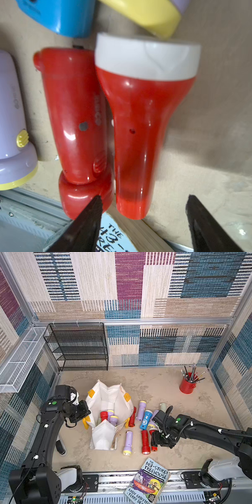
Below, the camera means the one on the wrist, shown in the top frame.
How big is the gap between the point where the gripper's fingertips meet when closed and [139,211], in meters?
0.015

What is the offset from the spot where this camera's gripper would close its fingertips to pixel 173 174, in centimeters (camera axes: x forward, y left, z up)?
(2.8, -2.9, 0.9)

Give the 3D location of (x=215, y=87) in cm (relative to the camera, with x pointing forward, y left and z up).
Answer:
(8.1, -5.7, 2.3)

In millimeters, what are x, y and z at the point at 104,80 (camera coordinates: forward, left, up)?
(63, 9, 18)

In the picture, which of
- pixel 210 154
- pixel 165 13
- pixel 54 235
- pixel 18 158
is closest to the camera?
pixel 165 13

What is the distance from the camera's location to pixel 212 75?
0.080 metres

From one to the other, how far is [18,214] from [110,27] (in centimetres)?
34.5

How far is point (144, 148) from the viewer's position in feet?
0.255

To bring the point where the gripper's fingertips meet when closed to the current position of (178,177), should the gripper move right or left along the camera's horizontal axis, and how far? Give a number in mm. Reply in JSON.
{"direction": "right", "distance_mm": 34}

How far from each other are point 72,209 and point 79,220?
2.09 inches

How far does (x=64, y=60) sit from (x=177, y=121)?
0.079 metres

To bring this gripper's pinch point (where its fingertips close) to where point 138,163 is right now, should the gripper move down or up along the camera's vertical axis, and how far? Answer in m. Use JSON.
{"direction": "up", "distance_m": 0.029}

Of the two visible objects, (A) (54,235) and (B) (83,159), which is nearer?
(B) (83,159)

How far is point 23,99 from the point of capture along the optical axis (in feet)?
0.514

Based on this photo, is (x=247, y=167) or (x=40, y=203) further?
(x=40, y=203)

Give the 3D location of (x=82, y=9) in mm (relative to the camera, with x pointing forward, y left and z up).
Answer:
(77, 22, 56)

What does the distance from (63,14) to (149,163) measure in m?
0.086

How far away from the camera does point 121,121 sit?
0.075 m

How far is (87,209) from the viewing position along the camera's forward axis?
83 mm

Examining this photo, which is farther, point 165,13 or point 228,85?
point 228,85

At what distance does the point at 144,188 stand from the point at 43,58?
9.4 cm

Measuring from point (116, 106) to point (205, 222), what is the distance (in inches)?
2.75

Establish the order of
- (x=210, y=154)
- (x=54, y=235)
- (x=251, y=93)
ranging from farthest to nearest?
(x=54, y=235) > (x=210, y=154) > (x=251, y=93)

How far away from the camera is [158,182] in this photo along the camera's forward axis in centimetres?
13.4

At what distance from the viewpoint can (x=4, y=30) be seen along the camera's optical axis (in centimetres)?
12.9

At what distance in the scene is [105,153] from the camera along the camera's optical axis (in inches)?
4.54

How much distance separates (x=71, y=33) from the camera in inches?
3.21
